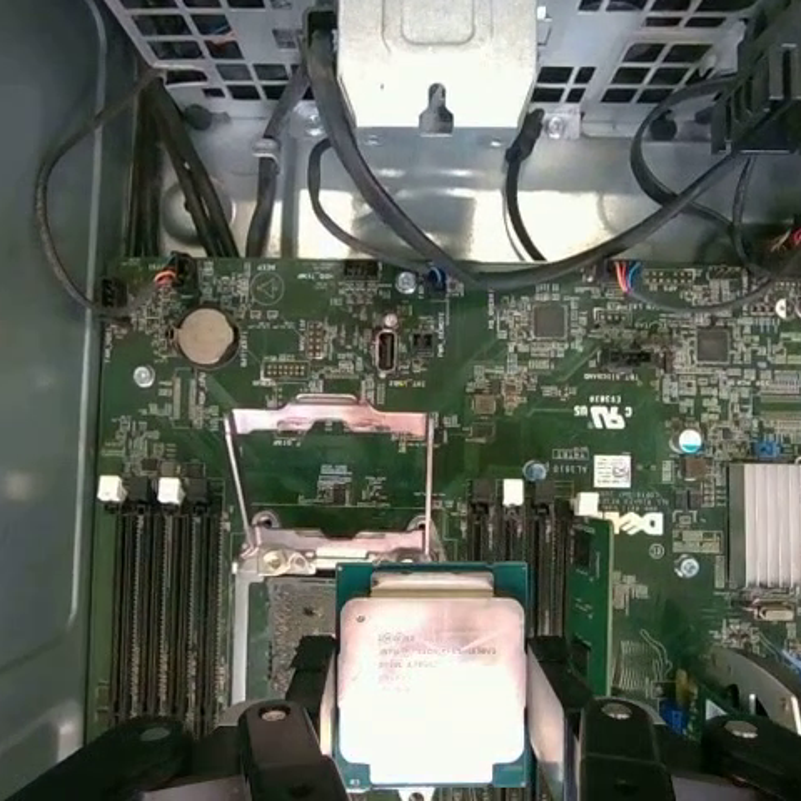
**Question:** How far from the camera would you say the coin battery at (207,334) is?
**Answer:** 23.4 cm

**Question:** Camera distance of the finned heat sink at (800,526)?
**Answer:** 22.0 cm

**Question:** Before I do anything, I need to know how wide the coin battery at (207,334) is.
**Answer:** 2.2 cm

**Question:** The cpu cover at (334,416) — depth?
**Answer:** 23.6 cm

